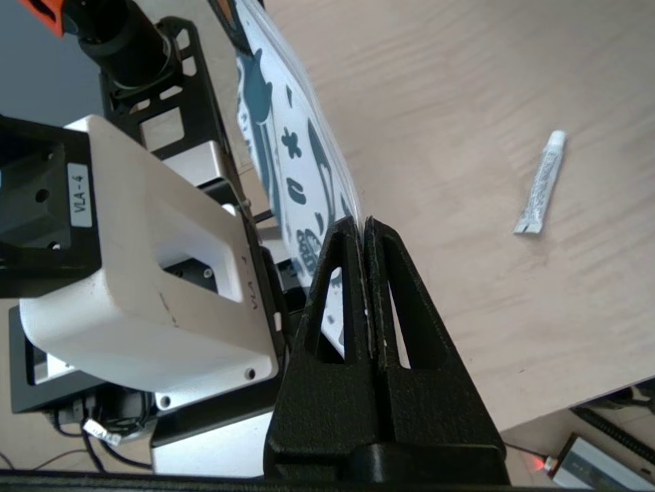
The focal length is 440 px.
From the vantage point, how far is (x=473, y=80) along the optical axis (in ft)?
1.085

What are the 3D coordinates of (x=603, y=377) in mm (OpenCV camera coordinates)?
(164, 78, 260)

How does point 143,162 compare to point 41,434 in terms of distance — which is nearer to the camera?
point 143,162

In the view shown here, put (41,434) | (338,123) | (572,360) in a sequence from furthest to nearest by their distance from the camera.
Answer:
(41,434) → (338,123) → (572,360)

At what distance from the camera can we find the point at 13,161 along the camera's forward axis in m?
0.253

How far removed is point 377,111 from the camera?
34.7cm

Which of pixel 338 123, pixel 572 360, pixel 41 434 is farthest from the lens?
pixel 41 434

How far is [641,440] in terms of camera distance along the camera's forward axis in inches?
35.25

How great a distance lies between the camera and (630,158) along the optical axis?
0.915 feet

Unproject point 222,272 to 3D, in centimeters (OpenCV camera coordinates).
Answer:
(-10.9, 2.8, 45.3)

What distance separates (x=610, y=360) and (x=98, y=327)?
0.985 ft

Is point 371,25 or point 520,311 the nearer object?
point 520,311

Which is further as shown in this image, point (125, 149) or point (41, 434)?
point (41, 434)

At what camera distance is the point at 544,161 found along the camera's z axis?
0.289 metres

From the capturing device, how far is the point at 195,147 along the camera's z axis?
54.3 centimetres

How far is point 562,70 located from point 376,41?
148 millimetres

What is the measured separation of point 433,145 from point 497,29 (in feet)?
0.354

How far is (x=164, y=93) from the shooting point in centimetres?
59.8

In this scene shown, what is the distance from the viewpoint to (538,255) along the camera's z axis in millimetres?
286

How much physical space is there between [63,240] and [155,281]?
0.065 metres

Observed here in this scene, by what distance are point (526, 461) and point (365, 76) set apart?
929 mm

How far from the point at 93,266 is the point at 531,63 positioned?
1.063ft

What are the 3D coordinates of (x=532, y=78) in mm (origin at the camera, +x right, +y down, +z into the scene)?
(148, -122, 317)
